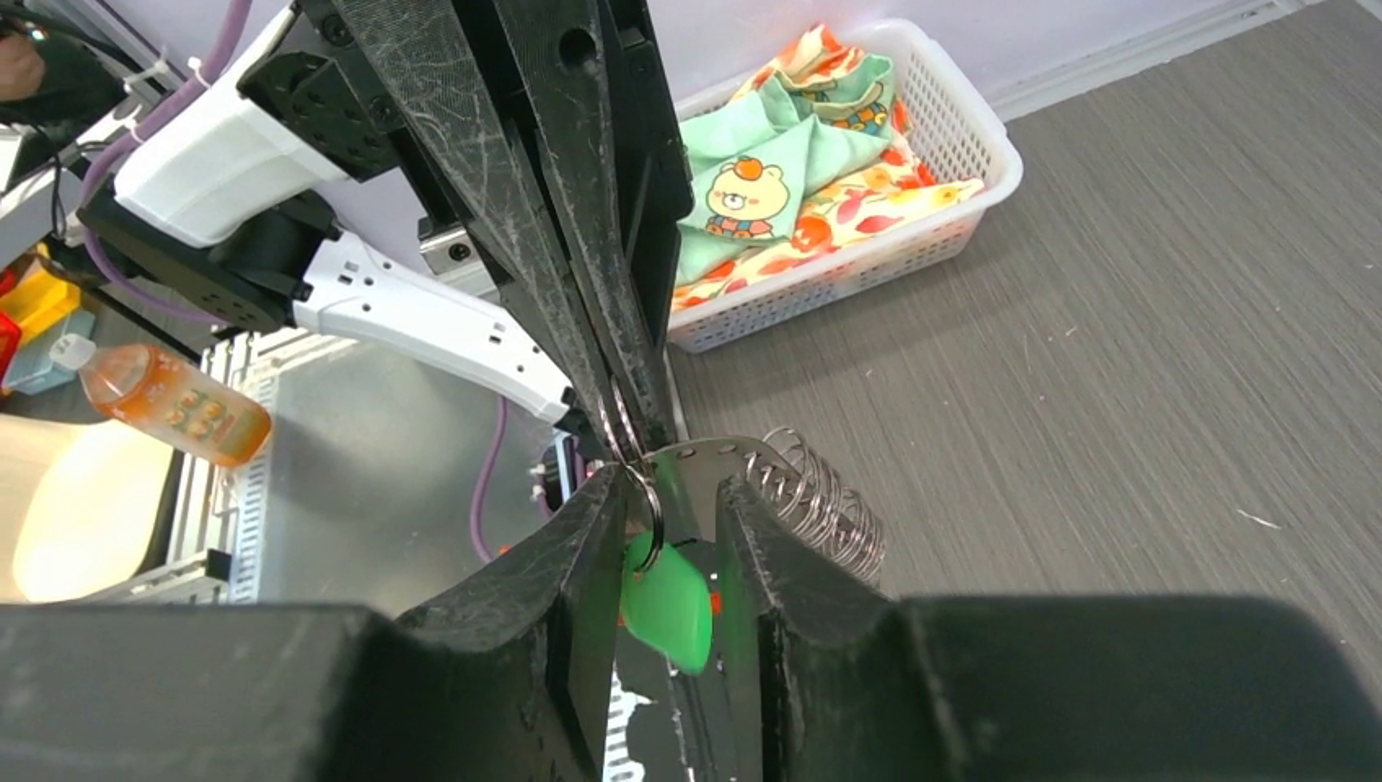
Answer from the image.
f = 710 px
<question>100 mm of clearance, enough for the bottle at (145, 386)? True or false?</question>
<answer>true</answer>
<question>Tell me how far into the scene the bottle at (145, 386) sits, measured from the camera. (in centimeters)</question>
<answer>66.3 cm</answer>
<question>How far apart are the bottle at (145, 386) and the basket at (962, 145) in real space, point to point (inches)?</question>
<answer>30.8 in</answer>
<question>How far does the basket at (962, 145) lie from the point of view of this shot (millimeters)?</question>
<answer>610 mm</answer>
